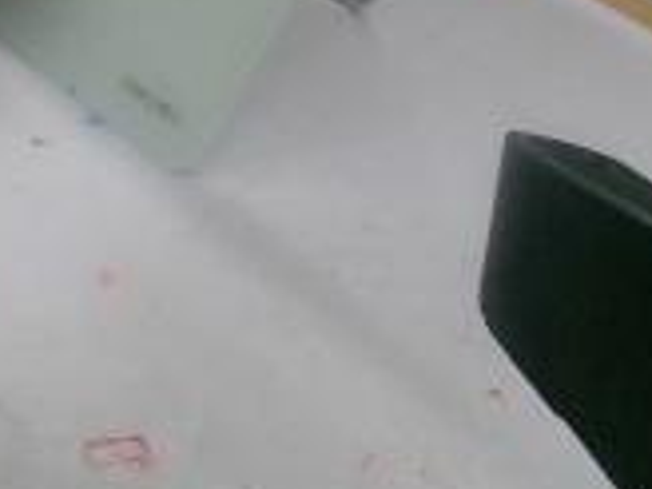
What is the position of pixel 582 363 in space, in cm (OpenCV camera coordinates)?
(2.5, 1.2, 9.6)

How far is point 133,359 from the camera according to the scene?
0.198 metres

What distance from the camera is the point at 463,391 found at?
0.768 feet

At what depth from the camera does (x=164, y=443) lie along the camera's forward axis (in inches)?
7.40

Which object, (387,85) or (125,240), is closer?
(125,240)

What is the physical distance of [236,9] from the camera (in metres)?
0.229

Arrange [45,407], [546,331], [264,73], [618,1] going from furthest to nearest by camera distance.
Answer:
[618,1]
[264,73]
[45,407]
[546,331]

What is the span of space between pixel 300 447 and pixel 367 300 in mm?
53

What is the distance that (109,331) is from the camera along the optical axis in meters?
0.201

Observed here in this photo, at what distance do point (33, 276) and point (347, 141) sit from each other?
0.123 meters

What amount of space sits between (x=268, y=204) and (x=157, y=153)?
1.40 inches

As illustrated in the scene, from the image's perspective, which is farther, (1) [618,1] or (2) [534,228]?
(1) [618,1]

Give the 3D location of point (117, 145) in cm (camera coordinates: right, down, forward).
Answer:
(-6.0, -2.9, 24.3)

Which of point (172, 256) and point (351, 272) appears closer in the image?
point (172, 256)

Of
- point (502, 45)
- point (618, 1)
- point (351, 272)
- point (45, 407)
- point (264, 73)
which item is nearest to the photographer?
point (45, 407)

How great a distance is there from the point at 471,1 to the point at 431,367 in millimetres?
208

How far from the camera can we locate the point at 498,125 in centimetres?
32.8

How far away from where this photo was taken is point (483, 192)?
297 millimetres

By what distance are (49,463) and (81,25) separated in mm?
131

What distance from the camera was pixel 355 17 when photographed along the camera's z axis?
0.342 metres

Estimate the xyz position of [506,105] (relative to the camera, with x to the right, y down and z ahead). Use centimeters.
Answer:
(6.6, -5.3, 34.0)

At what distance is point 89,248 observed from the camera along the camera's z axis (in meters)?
0.214

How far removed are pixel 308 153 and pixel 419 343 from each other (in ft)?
0.236
